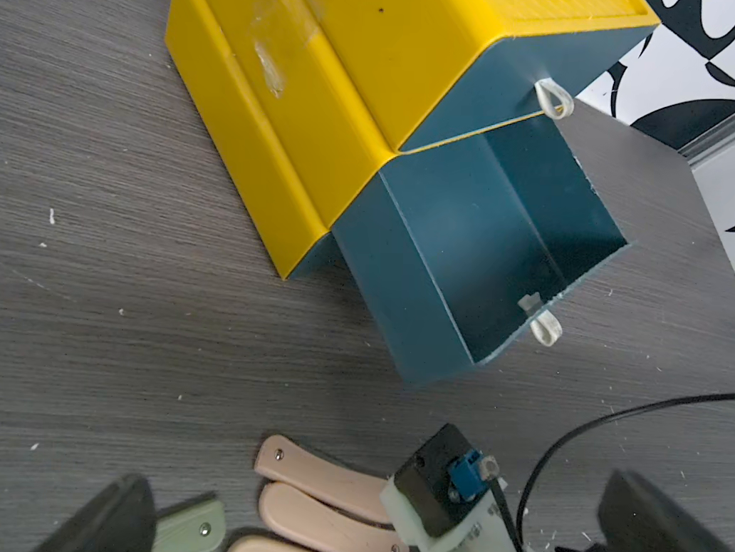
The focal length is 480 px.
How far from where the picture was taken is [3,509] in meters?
0.23

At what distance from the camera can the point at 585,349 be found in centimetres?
48.1

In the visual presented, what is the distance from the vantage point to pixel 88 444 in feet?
0.83

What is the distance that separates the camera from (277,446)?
29.3cm

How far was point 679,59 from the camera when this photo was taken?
697 mm

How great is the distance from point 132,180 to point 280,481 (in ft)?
0.67

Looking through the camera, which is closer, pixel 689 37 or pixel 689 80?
pixel 689 37

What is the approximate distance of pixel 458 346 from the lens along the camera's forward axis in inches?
8.92

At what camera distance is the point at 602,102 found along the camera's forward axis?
2.501 ft

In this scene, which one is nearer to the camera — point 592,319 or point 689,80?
point 592,319

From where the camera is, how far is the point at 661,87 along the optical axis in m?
0.74

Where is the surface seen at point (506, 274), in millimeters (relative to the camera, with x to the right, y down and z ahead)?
(99, -3, 339)

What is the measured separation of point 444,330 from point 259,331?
0.14 m

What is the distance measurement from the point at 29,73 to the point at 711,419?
70.3cm

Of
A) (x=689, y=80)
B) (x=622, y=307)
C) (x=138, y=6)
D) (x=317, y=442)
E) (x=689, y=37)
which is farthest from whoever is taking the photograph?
(x=689, y=80)

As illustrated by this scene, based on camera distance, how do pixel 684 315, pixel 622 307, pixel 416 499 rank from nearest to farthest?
pixel 416 499 < pixel 622 307 < pixel 684 315

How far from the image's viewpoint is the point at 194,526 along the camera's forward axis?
25.6 cm

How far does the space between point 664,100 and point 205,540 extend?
865 mm

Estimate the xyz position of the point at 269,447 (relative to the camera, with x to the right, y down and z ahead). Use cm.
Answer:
(-5.7, 9.3, 29.1)

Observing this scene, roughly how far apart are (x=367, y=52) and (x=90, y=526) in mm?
193

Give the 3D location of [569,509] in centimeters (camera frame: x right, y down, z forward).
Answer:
(16.0, 17.0, 39.2)

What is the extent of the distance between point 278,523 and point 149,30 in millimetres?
348

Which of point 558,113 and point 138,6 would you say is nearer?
point 558,113
